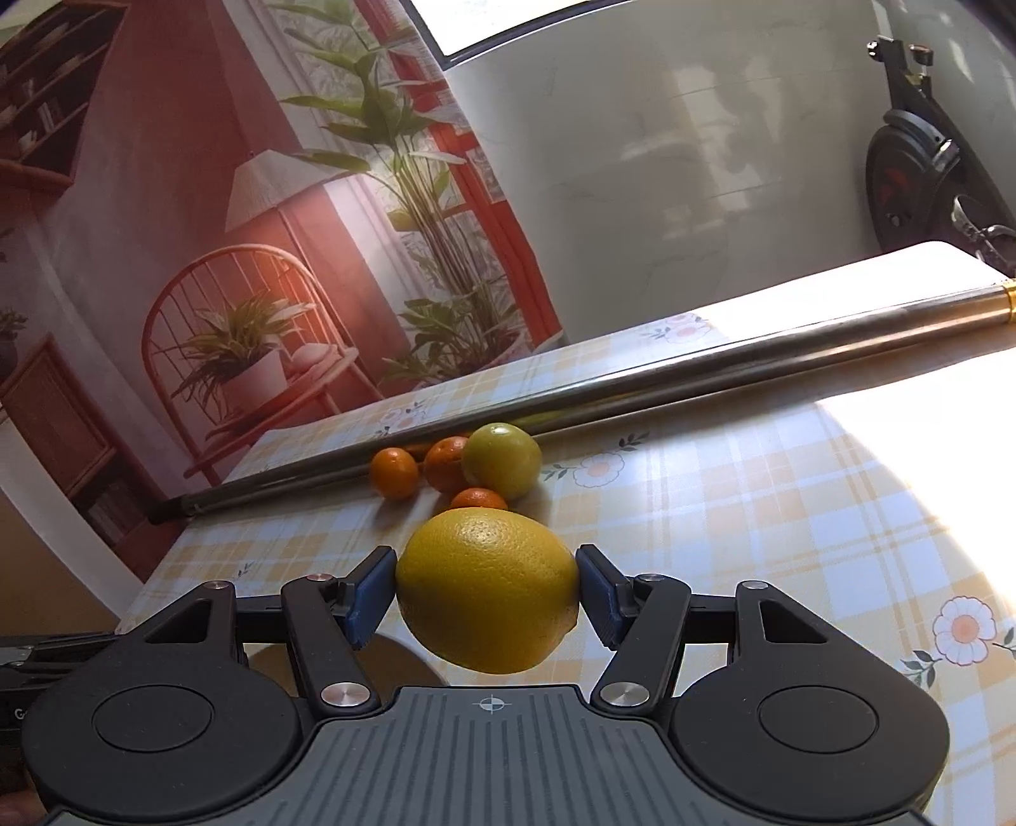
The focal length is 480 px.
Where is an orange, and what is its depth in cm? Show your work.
Location: (393, 469)
Edges: (394, 448), (394, 499)
Apparent span = 499 - 448 = 51 px
Physical span ≈ 3.7 cm
Distance = focal length × physical span / apparent span = 480 × 3.7 / 51 = 34.8 cm
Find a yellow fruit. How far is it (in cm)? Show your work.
Location: (484, 583)
Edges: (397, 590), (578, 590)
Apparent span = 578 - 397 = 181 px
Physical span ≈ 5.0 cm
Distance = focal length × physical span / apparent span = 480 × 5.0 / 181 = 13.3 cm
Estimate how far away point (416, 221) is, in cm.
96.5
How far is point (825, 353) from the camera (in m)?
0.235
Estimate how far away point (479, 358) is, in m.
1.130
